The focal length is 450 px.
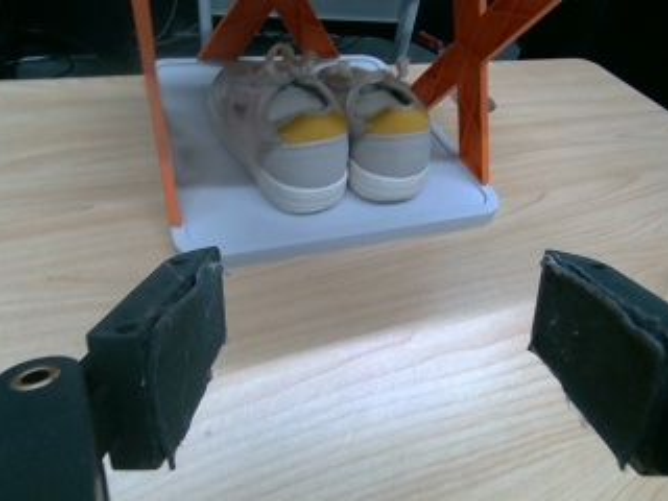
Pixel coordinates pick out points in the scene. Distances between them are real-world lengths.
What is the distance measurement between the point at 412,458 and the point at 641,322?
17.5cm

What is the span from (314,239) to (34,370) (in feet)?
0.776

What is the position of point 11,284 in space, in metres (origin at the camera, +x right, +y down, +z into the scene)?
(-0.181, 0.019, 0.254)

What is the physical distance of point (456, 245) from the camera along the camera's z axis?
0.327 meters

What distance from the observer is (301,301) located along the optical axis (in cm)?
27.5

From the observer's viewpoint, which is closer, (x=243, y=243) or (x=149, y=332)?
(x=149, y=332)

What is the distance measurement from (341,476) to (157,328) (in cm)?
17.2

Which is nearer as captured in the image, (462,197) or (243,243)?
(243,243)

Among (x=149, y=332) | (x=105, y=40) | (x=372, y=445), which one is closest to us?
(x=149, y=332)

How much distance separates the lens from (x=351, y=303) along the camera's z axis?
0.278 metres

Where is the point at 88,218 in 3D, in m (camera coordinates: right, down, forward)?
(-0.160, -0.021, 0.295)

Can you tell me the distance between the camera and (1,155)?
0.323 meters

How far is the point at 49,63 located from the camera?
1583 mm

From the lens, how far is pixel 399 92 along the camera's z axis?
0.328m

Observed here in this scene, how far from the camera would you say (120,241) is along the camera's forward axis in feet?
0.940

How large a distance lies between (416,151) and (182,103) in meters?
0.210

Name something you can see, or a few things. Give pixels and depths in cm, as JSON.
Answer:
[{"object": "shoes", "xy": [328, 134], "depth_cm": 28.3}]

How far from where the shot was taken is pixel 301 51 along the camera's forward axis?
46.6 centimetres
